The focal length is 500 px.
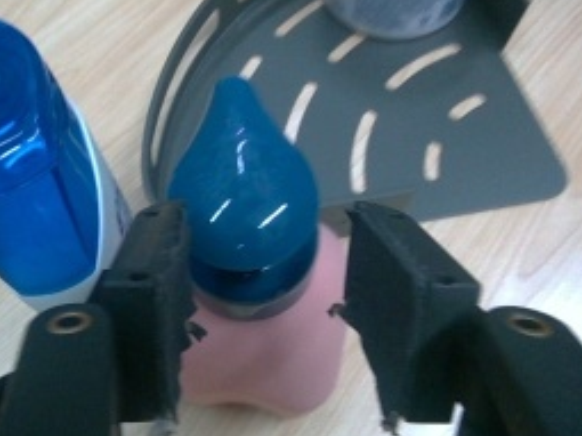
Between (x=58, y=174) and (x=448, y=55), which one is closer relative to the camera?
(x=58, y=174)

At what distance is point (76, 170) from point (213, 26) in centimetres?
24.7

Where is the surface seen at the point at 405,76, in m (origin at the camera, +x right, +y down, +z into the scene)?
(0.068, -0.086, 0.316)

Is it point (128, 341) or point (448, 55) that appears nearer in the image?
point (128, 341)

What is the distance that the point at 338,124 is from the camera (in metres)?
0.298

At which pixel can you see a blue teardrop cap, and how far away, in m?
(256, 238), 0.100 m

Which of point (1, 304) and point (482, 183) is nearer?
point (1, 304)

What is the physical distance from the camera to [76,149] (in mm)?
107

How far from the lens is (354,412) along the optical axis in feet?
0.749

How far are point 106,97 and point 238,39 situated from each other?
9.3cm

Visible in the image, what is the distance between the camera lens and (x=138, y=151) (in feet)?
0.929

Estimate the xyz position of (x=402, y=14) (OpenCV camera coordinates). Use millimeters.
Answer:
(65, -121, 309)

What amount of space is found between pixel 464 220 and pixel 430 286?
0.209m

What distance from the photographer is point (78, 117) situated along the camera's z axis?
0.116 meters

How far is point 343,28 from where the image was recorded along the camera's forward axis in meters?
0.332

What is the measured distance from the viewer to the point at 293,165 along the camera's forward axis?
103 mm

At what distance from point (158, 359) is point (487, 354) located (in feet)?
0.158

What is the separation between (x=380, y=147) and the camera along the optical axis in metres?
0.292
